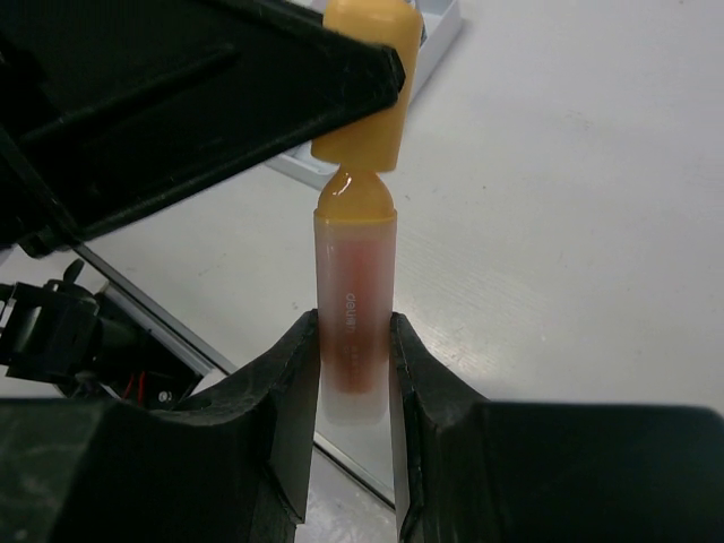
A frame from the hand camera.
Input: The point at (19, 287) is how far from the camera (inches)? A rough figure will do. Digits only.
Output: 14
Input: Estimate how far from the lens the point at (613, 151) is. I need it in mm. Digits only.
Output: 407
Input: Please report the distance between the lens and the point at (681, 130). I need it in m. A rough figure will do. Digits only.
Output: 0.39
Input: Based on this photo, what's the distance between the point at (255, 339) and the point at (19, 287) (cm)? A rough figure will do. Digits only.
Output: 20
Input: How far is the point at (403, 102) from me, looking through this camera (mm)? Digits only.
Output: 114
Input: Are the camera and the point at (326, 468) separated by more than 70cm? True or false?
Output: False.
